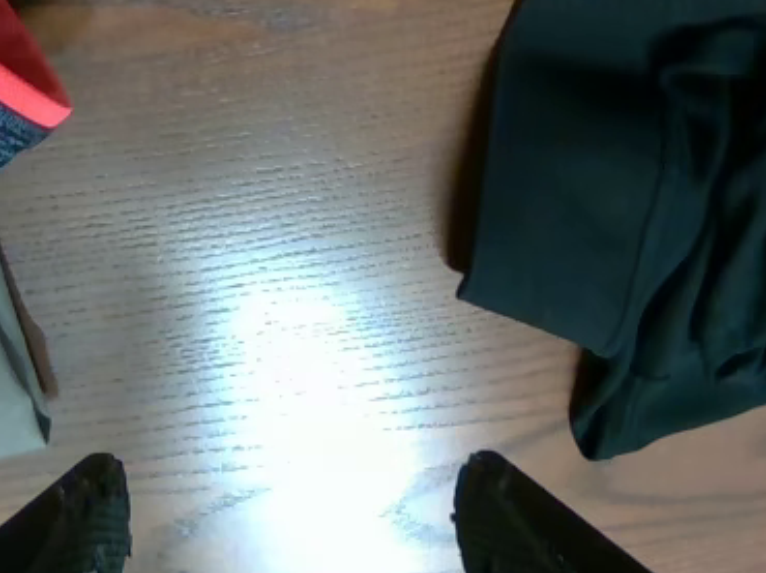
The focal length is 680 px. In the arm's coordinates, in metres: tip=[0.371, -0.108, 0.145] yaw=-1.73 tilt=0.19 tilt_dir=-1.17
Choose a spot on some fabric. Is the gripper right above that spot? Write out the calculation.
Fabric: at (715, 236)
Where the gripper would land: (221, 193)
Gap right in the image ≈ 0.174 m
Gap up in the image ≈ -0.012 m
Image right, in the arm's axes = (cos(yaw), sin(yaw)) = (cos(-1.73), sin(-1.73)) = (-0.159, -0.987)
Image up, in the arm's axes = (-sin(yaw), cos(yaw)) = (0.987, -0.159)
Move = gap right · image right + gap up · image up = 0.174 · (-0.159, -0.987) + (-0.012) · (0.987, -0.159) = (-0.040, -0.170) m
New position = tip + move = (0.371, -0.108) + (-0.040, -0.170) = (0.331, -0.278) m
Length of the move = √((-0.040)² + (-0.170)²) = 0.175 m
Lined up (within 0.02 m)? 0.175 ≥ 0.02, so no
